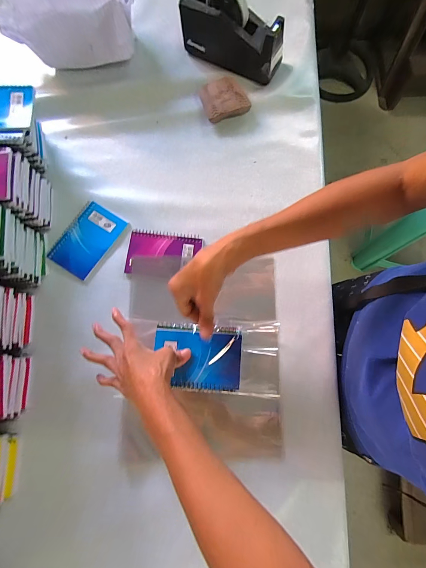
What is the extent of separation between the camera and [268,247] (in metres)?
0.341

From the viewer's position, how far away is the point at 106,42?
1.941ft

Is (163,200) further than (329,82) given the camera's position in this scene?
No

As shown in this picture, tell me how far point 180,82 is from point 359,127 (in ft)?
4.847

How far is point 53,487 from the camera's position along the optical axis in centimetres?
47.1

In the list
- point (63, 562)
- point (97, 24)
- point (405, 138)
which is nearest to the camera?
point (63, 562)

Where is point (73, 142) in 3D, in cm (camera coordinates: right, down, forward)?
(-27.9, -29.3, 61.3)

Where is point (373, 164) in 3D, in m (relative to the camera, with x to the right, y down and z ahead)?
(0.969, -0.717, 1.629)

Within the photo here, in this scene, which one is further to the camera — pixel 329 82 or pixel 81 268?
pixel 329 82

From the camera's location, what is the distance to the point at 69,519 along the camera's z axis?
0.462 meters

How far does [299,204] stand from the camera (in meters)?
0.332

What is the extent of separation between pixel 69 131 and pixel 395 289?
0.679 m

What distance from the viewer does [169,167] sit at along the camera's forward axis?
580 millimetres

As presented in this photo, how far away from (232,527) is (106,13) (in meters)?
0.805

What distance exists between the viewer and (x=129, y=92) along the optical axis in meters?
0.632

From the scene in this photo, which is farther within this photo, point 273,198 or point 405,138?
point 405,138

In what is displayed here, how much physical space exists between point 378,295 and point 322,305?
10.2 cm

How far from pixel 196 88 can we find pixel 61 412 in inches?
26.70

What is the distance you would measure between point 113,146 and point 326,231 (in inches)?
19.02

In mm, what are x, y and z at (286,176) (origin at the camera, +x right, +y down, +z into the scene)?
(154, -218, 565)

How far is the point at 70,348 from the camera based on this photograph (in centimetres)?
51.4

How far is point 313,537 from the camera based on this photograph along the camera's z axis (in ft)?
1.369

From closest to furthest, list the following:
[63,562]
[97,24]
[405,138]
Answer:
1. [63,562]
2. [97,24]
3. [405,138]
